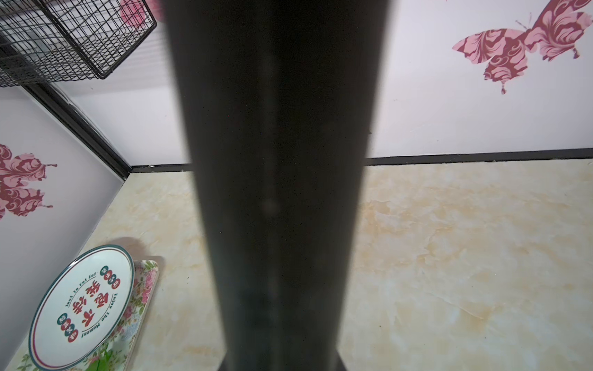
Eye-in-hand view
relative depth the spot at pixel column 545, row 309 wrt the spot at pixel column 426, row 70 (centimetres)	-8.0
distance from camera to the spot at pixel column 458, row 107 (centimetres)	47.8
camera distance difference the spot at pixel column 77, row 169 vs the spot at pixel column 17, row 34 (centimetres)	19.6
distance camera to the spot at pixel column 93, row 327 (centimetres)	40.5
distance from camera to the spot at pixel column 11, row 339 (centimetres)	43.8
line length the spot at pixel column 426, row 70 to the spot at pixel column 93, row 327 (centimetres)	74.4
